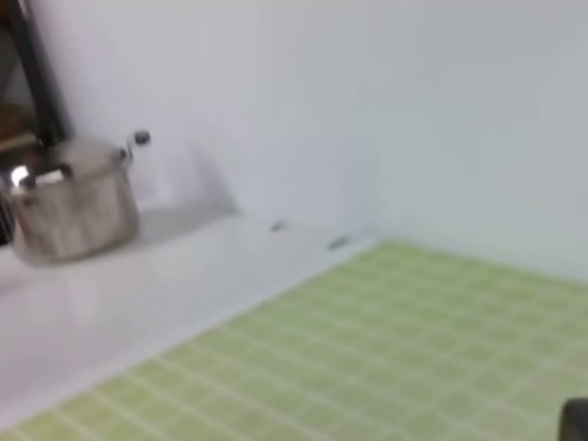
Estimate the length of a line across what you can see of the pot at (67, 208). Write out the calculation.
Physical size ≈ 18.0 cm
Edge pixels: (62, 145), (99, 250)
Size in the image = √((99 − 62)² + (250 − 145)²) = 111 px
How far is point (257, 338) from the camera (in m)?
0.89
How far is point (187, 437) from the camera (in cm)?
73.2
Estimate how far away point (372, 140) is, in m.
1.06
